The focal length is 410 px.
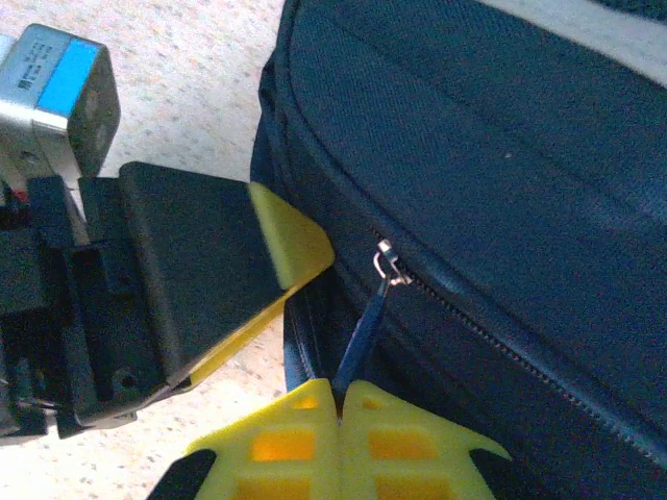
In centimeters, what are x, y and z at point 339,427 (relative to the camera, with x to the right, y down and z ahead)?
(0.1, 3.0, 7.0)

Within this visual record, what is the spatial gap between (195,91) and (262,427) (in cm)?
21.1

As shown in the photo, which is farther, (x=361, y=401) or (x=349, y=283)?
(x=349, y=283)

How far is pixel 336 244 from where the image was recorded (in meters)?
0.15

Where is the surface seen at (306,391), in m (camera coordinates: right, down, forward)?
(-0.006, 0.028, 0.084)

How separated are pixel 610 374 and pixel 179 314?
0.317ft

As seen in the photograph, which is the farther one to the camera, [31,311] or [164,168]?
[164,168]

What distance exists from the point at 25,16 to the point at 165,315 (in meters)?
0.30

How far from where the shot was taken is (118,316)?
0.10 metres

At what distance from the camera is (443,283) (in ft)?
0.33

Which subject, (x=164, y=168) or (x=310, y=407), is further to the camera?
(x=164, y=168)

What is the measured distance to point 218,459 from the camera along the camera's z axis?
0.06m

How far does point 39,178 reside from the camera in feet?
0.36

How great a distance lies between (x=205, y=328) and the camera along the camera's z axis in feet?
0.34

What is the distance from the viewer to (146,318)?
0.348ft

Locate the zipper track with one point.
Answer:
(502, 345)

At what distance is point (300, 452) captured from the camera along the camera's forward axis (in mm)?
72

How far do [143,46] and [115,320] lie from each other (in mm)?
207
